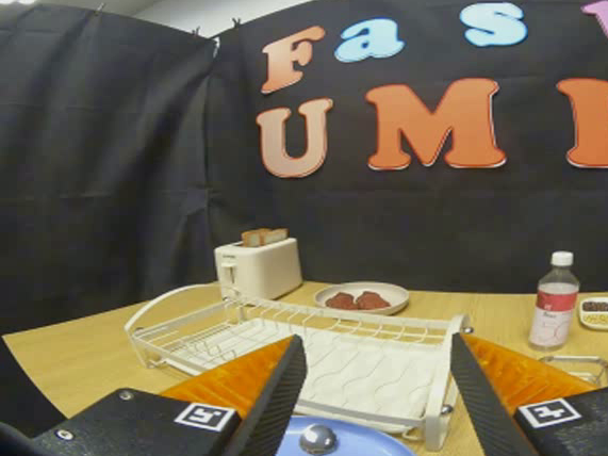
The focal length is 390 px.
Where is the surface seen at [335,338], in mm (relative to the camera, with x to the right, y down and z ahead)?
(44, 160, 548)

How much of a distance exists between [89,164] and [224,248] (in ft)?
1.707

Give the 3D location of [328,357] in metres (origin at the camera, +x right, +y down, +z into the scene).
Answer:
(0.029, 0.170, 0.490)

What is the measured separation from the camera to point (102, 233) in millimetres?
947

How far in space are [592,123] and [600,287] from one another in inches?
13.13

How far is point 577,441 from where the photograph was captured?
2.19 inches

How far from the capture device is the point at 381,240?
0.840 meters

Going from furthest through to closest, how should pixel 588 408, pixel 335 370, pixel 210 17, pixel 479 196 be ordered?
pixel 210 17
pixel 479 196
pixel 335 370
pixel 588 408

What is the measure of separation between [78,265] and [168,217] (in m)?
0.335

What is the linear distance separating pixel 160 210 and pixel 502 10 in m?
1.044

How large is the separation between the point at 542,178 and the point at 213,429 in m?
0.746

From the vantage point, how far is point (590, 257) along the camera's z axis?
1.909ft

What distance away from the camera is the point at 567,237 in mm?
610

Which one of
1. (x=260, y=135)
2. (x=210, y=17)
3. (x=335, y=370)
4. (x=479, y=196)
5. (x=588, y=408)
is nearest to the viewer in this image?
(x=588, y=408)

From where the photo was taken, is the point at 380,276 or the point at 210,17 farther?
the point at 210,17

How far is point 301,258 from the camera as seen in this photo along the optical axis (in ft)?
3.177

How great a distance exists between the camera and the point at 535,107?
630 millimetres

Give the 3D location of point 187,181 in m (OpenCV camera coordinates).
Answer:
(-0.372, -0.153, 1.159)

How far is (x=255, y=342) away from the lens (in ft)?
1.865

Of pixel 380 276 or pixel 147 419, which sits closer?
pixel 147 419

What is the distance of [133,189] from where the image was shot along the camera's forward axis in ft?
3.344

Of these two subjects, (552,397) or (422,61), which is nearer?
(552,397)

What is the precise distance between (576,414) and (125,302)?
43.89 inches
